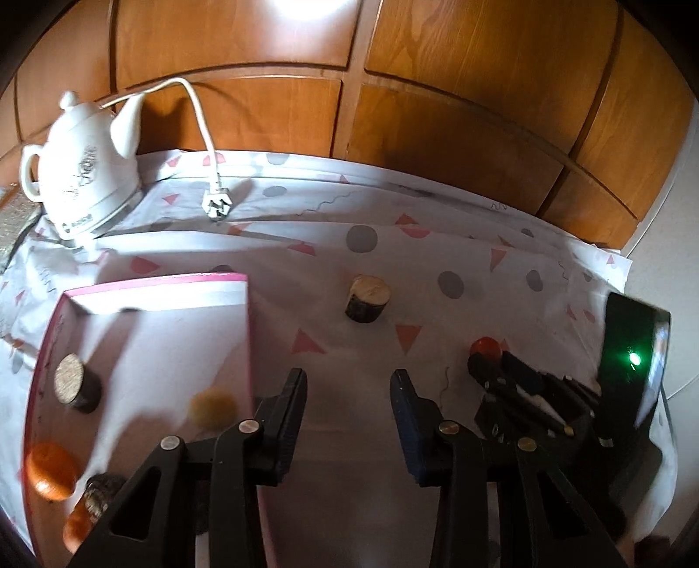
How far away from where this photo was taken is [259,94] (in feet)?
0.856

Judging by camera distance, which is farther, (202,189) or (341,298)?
(202,189)

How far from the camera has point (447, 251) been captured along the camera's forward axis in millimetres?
265

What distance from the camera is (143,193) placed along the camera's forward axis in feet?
0.896

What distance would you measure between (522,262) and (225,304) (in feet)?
1.092

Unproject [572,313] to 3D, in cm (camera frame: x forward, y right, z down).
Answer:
(28.6, 32.6, 1.4)

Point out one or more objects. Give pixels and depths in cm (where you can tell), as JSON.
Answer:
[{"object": "blurred yellow fruit", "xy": [213, 407], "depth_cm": 12.6}, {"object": "orange fruit", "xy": [50, 469]}, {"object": "pink-rimmed box", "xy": [251, 349], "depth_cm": 17.3}, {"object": "wood disc", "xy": [76, 389]}, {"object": "white kettle", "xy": [84, 167]}]

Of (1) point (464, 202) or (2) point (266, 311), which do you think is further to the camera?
(1) point (464, 202)

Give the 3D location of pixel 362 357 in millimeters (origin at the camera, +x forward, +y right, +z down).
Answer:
(192, 11, 39)

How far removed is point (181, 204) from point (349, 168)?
22.5 cm

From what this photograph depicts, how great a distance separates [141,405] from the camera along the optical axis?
0.424 feet

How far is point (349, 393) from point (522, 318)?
8.44 inches

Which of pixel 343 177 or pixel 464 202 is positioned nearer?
pixel 343 177

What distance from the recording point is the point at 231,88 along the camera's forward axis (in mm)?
247

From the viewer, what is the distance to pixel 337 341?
0.196 metres

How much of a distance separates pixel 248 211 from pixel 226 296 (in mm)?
135

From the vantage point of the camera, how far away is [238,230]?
23.9 cm

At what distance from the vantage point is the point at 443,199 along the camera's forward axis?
365 mm
